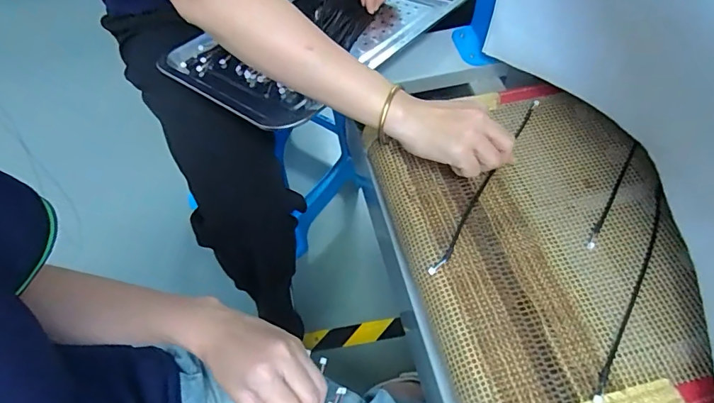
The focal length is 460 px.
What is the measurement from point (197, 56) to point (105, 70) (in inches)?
76.98

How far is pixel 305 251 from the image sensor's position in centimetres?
113.5

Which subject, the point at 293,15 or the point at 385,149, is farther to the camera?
the point at 385,149

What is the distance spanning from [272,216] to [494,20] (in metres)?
0.385

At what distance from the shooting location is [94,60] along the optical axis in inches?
88.66

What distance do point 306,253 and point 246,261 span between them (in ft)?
1.700

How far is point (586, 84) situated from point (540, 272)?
0.217m

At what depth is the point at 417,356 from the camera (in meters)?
0.953

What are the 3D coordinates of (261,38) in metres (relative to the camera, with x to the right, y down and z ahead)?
(-0.095, -0.161, 0.456)

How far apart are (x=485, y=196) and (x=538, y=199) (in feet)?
0.189

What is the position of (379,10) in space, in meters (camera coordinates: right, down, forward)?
(0.034, -0.291, 0.705)

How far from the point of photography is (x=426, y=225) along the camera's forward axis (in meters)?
0.494

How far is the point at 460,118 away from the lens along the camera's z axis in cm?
47.1

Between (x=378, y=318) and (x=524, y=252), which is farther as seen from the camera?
(x=378, y=318)

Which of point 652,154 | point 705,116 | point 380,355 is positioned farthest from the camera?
point 380,355

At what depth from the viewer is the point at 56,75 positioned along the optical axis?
227.7 cm

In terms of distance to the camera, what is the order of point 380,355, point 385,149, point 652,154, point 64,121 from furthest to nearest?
point 64,121 → point 380,355 → point 385,149 → point 652,154

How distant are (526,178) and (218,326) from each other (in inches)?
14.26

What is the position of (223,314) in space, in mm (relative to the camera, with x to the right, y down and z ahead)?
(-108, 92, 374)

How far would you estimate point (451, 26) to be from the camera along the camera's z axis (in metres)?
0.666

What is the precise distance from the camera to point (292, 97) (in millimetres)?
600

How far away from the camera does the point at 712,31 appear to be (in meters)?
0.329

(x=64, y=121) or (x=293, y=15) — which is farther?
(x=64, y=121)
